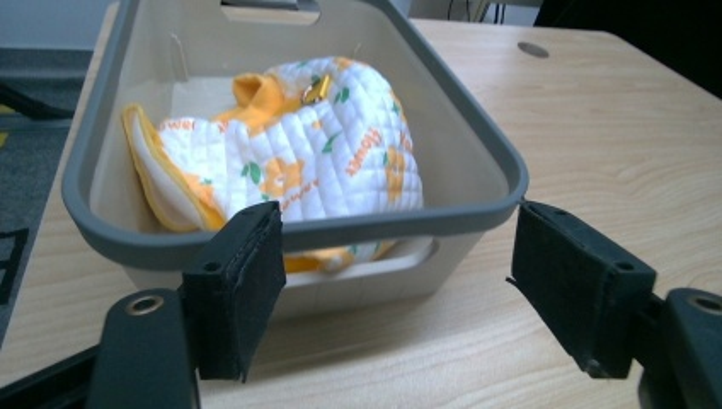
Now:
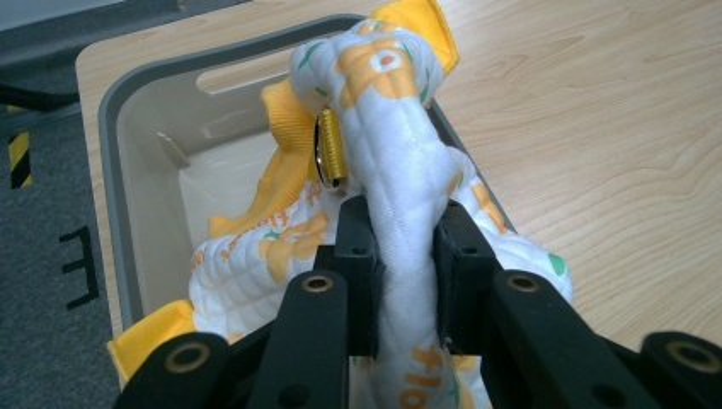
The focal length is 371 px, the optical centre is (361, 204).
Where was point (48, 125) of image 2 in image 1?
[32, 132]
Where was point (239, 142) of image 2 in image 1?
hidden
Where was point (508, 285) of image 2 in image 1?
on the gripper
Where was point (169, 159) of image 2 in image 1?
[172, 65]
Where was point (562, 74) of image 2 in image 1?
[525, 102]
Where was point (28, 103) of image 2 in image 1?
[22, 107]
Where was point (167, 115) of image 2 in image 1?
[185, 20]
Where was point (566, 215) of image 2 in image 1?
hidden
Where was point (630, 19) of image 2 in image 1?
[580, 86]
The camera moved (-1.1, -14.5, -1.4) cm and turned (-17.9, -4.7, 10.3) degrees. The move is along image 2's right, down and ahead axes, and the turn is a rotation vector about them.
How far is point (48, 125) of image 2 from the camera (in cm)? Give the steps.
Match in image 1: (32, 132)
Lens distortion: small
Without the rotation = (32, 132) rotated by (17.9, 4.7, -10.3) degrees = (40, 72)
Parallax in y = 72 - 125 = -53 px
Pixels from centre = 72 - 204 = -132 px
Depth = (focal length × move down - pixels from centre × move ahead) / parallax = (371 × (-14.5) - (-132) × (-1.4)) / (-53) = (-5379.5 - 184.8) / (-53) = -5564.3 / (-53) = 105.0 cm
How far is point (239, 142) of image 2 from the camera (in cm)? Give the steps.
Match in image 1: hidden, so can't triangulate
Depth by eye ≈ 31.6 cm
